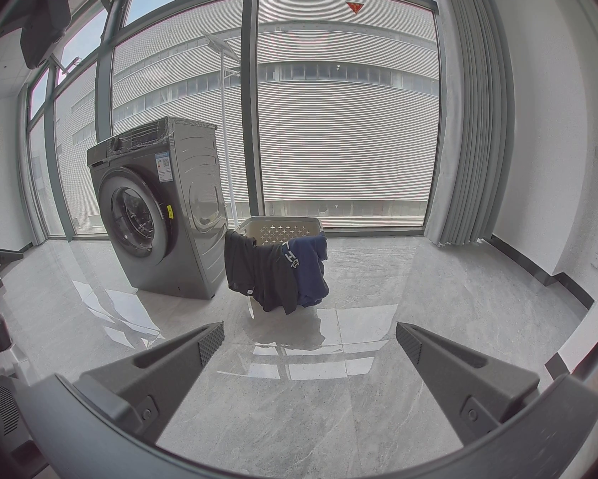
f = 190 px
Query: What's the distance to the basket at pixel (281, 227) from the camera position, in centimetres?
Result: About 94.2 centimetres
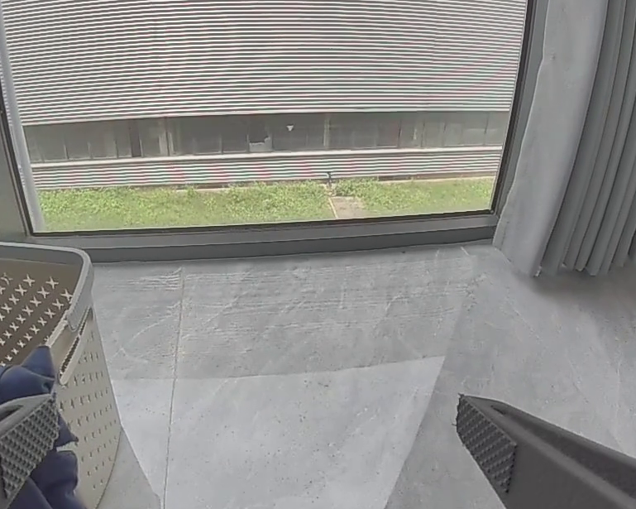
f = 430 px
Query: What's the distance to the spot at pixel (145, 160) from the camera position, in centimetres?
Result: About 104.4 centimetres
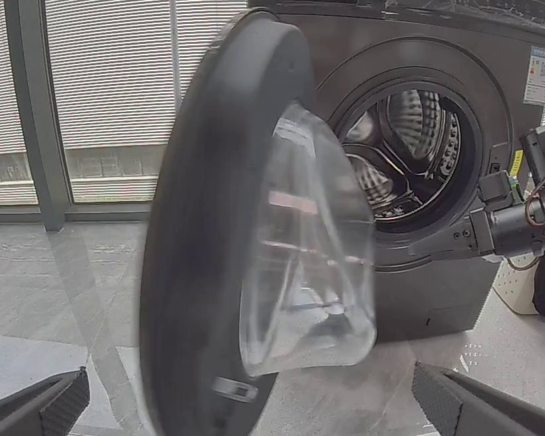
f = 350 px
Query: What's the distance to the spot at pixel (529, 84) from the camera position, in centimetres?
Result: About 54.7 centimetres
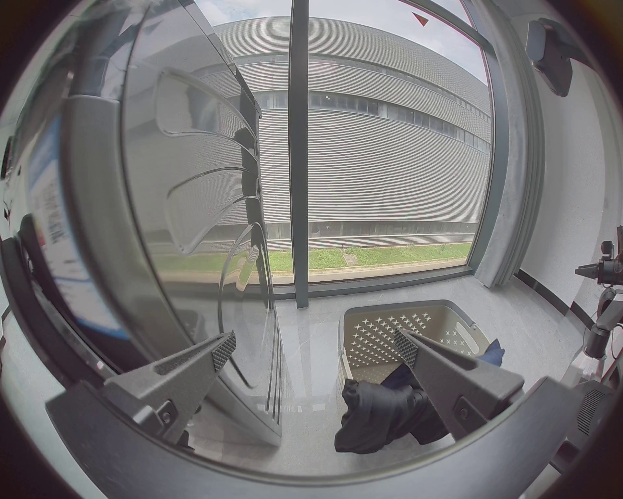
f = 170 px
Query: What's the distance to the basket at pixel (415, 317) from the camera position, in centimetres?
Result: About 44.7 centimetres
